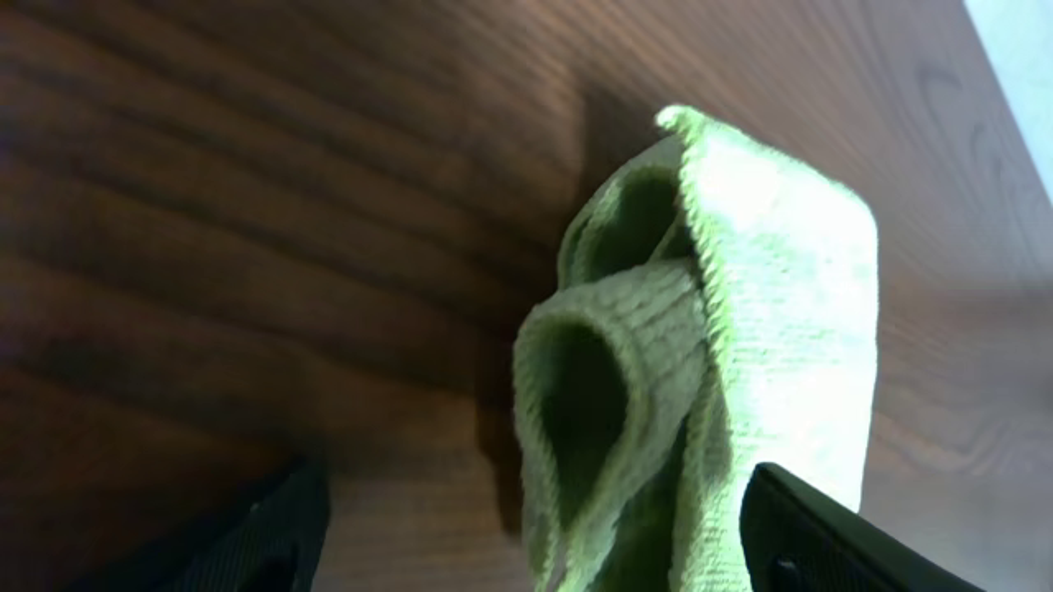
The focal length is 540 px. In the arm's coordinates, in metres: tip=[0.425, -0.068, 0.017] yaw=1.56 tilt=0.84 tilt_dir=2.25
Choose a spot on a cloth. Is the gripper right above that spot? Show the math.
Cloth: at (696, 362)
Going straight down, the gripper lands at: (443, 455)
Gap right in the image ≈ 0.023 m
Gap up in the image ≈ 0.022 m
Image right, in the arm's axes = (cos(yaw), sin(yaw)) = (cos(1.56), sin(1.56)) = (0.011, 1.000)
Image up, in the arm's axes = (-sin(yaw), cos(yaw)) = (-1.000, 0.011)
Move = gap right * image right + gap up * image up = 0.023 * (0.011, 1.000) + 0.022 * (-1.000, 0.011) = (-0.022, 0.023) m
Target = tip + move = (0.425, -0.068) + (-0.022, 0.023) = (0.403, -0.045) m
Distance to move = sqrt((-0.022)^2 + 0.023^2) = 0.032 m
Lined up (within 0.02 m)? 0.032 >= 0.02, so no
